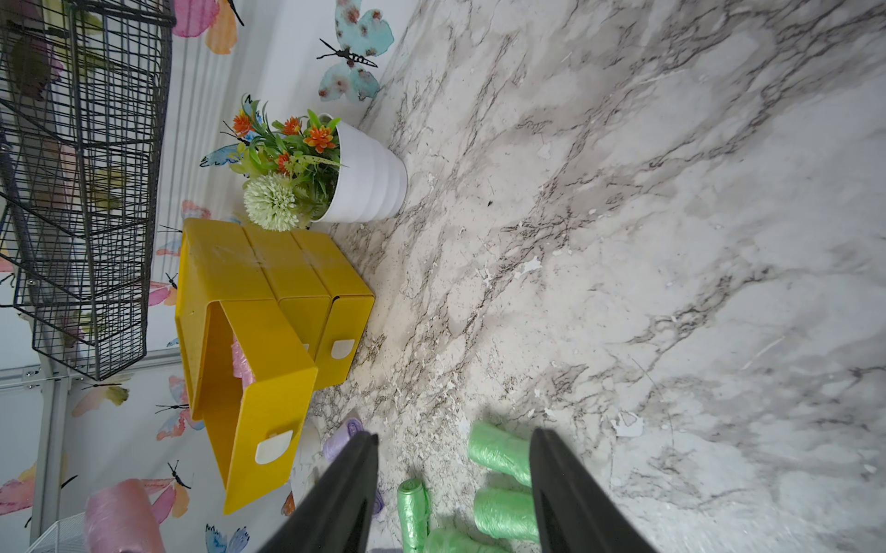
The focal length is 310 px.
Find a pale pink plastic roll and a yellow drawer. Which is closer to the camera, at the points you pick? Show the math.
Pale pink plastic roll: pixel (121, 528), depth ≈ 26.3 cm
Yellow drawer: pixel (254, 419), depth ≈ 30.5 cm
Compare the depths: 26.3 < 30.5
Answer: pale pink plastic roll
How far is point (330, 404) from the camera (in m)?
0.621
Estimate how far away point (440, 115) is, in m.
0.415
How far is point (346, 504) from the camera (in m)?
0.077
